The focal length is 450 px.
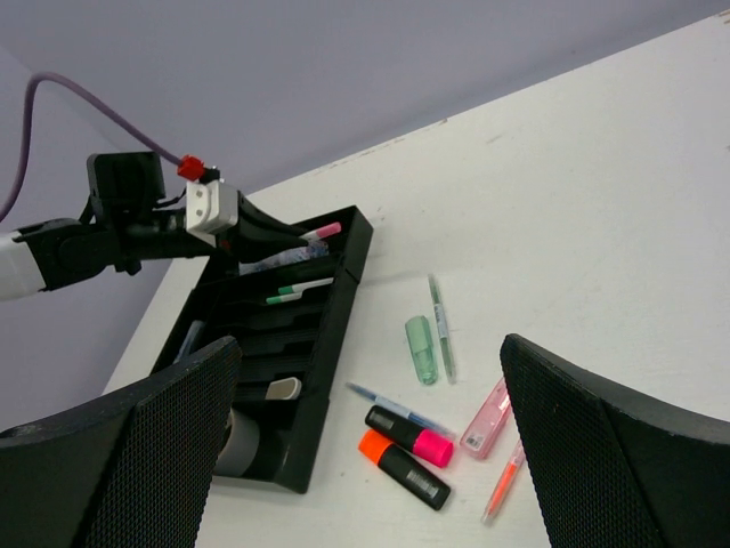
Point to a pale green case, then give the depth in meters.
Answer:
[421,348], 0.499 meters

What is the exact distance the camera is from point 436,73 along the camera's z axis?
0.73 meters

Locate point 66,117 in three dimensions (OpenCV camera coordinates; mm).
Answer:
(-630, -336, 908)

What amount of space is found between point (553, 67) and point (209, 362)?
0.74 m

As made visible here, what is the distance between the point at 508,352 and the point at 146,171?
43.6cm

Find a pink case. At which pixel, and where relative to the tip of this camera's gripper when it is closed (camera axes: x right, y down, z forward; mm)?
[487, 417], offset (106, 108, 265)

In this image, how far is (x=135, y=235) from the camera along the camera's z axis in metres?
0.46

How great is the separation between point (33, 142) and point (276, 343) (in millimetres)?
659

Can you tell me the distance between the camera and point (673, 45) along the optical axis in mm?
583

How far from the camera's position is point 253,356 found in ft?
2.12

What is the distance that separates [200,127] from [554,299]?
0.77 meters

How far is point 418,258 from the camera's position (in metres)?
0.60

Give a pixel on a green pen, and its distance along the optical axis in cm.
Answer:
(440, 325), 50.9 cm

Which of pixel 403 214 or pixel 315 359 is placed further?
pixel 403 214

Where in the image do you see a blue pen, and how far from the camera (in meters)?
(388, 402), 0.486 meters

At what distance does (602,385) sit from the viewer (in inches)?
3.90

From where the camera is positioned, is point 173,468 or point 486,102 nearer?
point 173,468

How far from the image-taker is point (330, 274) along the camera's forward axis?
25.88 inches

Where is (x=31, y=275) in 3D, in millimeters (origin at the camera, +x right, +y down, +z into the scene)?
(-310, -5, 401)

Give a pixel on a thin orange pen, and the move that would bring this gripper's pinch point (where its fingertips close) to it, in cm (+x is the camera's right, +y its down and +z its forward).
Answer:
(502, 485), offset (11.0, 15.5, 22.8)

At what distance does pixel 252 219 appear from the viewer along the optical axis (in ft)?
1.62

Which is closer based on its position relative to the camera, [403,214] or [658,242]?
[658,242]
